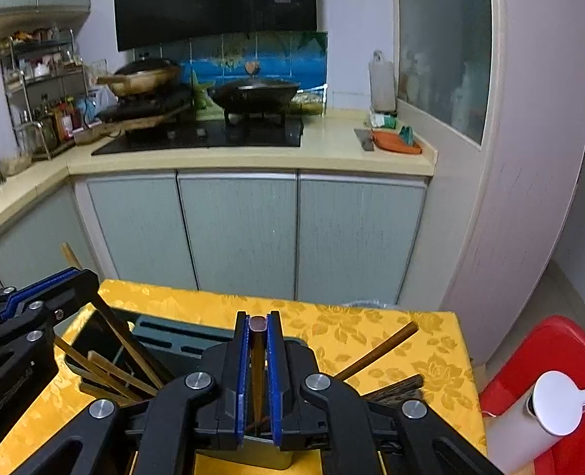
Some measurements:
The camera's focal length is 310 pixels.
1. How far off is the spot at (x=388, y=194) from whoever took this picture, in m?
That's 0.860 m.
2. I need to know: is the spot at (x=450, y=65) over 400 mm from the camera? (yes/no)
Yes
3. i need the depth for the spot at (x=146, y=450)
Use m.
0.046 m or so.
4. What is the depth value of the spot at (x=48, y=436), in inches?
The depth is 9.7 in.
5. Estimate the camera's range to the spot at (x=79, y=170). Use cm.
I'd estimate 85.1 cm.
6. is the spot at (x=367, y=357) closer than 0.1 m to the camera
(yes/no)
No
